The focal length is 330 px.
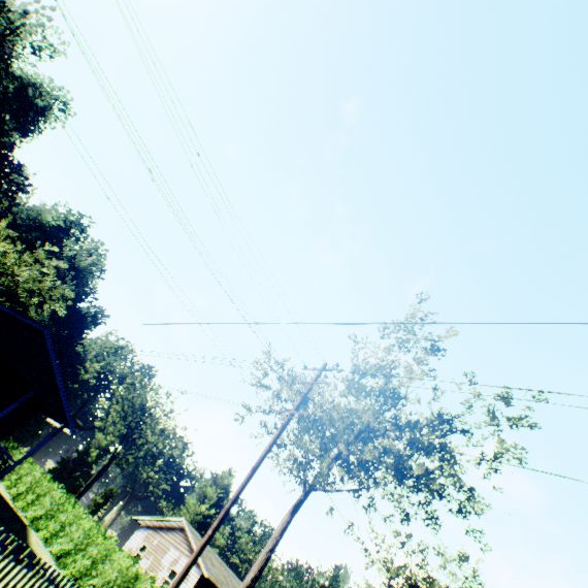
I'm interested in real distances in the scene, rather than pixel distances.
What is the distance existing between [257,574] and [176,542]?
17.7 metres

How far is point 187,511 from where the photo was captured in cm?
6867

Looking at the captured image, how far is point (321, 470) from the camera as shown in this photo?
18.7 metres

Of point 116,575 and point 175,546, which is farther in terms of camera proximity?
point 175,546

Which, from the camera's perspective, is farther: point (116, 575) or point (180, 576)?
point (116, 575)

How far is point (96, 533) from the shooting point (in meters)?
18.9

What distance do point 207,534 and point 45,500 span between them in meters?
20.5

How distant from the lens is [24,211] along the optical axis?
235 ft

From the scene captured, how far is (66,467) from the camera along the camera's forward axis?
236 feet

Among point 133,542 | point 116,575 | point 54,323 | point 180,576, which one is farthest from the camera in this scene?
point 54,323

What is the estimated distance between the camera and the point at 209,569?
87.5 feet

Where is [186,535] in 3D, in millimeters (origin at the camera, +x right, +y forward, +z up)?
(-9803, 29685, -22144)

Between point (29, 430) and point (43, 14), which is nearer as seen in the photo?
point (43, 14)

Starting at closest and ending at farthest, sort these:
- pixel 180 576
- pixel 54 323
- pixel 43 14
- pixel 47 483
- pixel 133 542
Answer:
pixel 180 576 → pixel 47 483 → pixel 133 542 → pixel 43 14 → pixel 54 323

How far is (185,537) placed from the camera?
29543mm

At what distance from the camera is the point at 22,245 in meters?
63.4

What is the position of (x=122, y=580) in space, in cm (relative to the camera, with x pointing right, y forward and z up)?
(-829, 1570, -1388)

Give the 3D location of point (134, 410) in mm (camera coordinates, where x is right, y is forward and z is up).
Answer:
(-28635, 59277, -21016)

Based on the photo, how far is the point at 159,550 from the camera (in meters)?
29.5

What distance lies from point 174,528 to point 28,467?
13.9 m

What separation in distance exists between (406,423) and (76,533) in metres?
20.6

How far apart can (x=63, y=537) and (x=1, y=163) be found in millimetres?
49557

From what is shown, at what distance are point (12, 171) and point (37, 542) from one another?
168 ft
